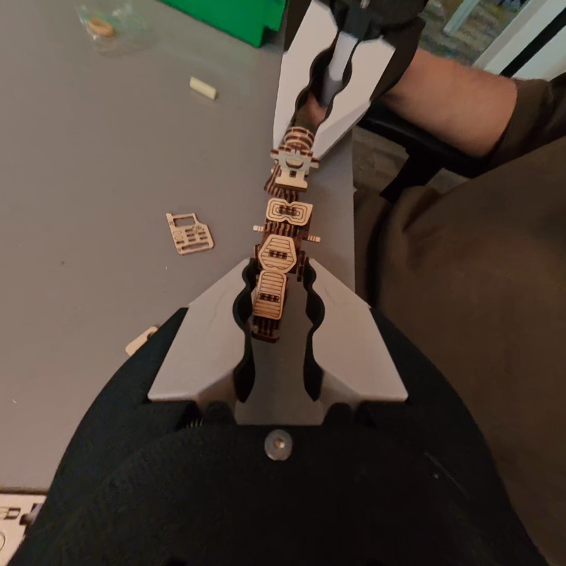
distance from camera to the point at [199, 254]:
7.5 in.
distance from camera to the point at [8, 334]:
5.5 in.
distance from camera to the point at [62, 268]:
6.2 in.
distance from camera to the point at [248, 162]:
9.4 in.
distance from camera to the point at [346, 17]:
6.7 in.
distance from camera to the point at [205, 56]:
10.6 in.
